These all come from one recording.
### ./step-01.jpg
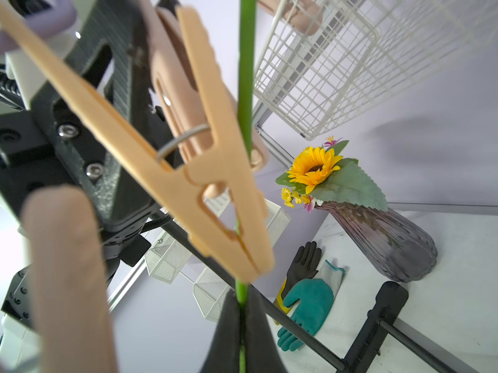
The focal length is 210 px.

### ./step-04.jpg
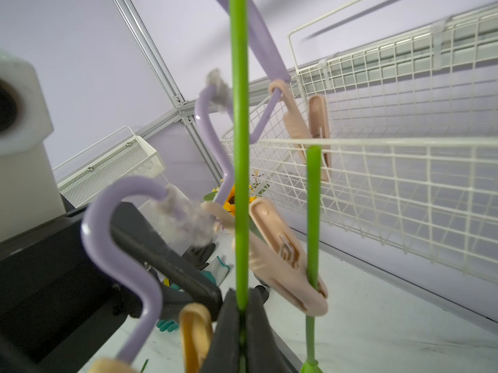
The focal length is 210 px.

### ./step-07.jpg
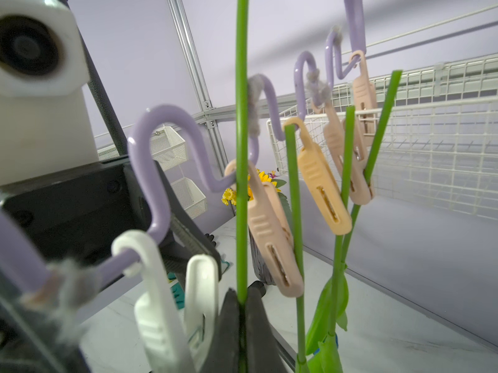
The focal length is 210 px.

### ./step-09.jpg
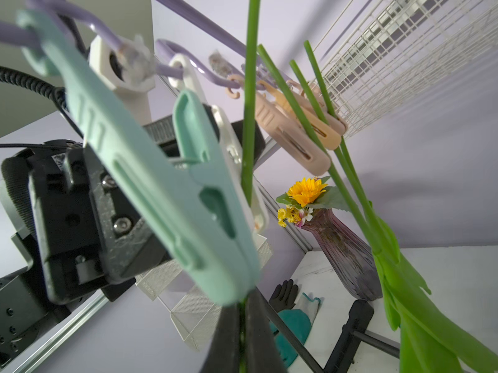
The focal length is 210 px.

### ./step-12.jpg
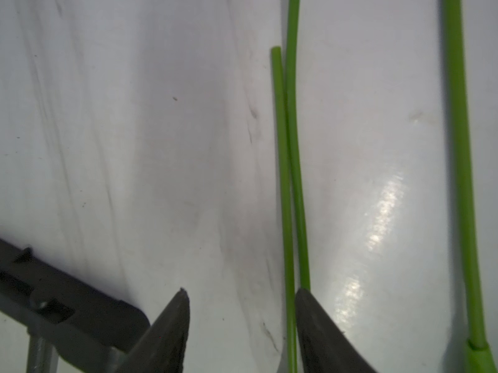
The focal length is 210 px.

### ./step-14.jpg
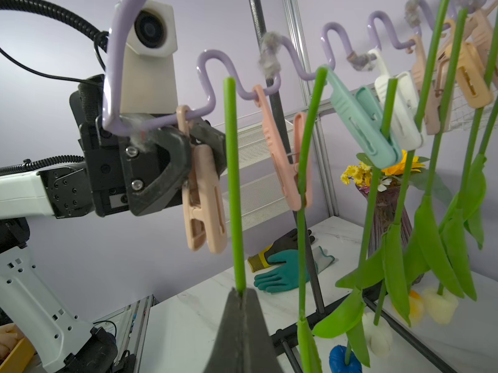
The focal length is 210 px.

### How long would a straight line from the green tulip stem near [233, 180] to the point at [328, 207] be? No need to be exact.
Around 83 centimeters.

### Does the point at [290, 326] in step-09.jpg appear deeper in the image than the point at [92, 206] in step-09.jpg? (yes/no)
Yes.

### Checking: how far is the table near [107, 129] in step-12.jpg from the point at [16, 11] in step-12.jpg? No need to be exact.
Around 10 centimeters.

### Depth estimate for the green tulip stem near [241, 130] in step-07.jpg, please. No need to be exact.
Around 8 centimeters.

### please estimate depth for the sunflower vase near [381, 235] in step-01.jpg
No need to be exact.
Around 36 centimeters.

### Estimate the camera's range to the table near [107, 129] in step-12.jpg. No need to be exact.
Around 13 centimeters.

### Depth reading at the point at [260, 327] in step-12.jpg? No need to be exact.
Around 12 centimeters.

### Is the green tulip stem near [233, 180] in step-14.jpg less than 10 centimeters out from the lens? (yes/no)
Yes.

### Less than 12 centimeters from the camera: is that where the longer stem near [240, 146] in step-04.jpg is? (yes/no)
Yes.

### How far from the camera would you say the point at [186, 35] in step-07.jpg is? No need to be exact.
Around 64 centimeters.

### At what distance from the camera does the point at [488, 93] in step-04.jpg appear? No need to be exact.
Around 19 centimeters.

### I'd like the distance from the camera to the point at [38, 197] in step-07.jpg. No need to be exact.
Around 9 centimeters.

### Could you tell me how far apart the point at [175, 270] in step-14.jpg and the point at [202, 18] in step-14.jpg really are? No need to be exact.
Around 75 centimeters.

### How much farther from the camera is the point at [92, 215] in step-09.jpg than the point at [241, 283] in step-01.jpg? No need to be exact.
4 centimeters.

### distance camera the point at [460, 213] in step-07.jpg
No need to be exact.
Around 32 centimeters.

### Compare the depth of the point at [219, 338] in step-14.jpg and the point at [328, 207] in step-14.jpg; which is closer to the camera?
The point at [219, 338] in step-14.jpg.

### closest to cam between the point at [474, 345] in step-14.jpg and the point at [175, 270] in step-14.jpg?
The point at [474, 345] in step-14.jpg.

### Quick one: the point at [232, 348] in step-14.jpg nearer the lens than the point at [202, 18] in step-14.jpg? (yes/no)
Yes.

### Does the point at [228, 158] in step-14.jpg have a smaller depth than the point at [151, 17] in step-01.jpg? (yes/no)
No.

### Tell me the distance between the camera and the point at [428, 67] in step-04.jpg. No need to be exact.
Around 19 centimeters.

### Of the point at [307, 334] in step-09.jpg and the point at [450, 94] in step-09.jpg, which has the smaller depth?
The point at [450, 94] in step-09.jpg.

